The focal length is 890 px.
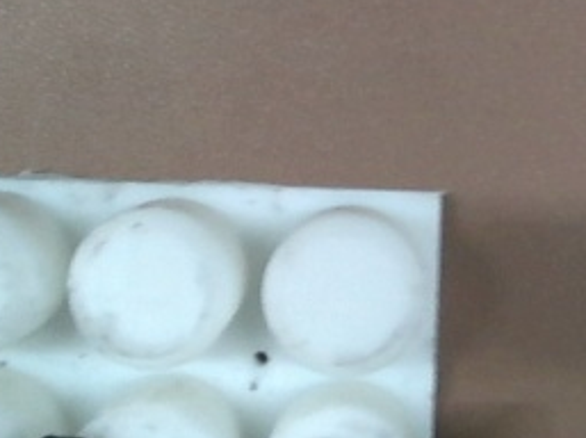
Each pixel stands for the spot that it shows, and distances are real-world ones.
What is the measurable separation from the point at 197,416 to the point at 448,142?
6.6cm

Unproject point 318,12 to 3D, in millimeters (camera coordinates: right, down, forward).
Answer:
(5, -39, 163)

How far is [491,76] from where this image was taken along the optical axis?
160mm

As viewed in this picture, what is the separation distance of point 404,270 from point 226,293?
0.030m

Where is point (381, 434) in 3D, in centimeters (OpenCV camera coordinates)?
(1.5, 3.6, 15.1)

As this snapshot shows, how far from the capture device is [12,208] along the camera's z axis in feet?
0.525

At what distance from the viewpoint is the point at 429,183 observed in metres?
0.164

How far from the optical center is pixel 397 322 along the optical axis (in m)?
0.149

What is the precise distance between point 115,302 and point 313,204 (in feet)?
0.128

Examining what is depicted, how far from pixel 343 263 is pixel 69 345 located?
5.5 cm

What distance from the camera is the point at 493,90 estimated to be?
0.527 feet

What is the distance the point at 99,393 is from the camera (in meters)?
0.171

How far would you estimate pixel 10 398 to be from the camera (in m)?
0.165

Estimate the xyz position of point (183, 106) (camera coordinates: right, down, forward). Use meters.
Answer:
(-0.020, -0.021, 0.168)

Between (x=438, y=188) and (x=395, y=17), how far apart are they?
33mm

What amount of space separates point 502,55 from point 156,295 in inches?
2.95

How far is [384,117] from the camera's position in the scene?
0.537 feet

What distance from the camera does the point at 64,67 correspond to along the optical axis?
169mm
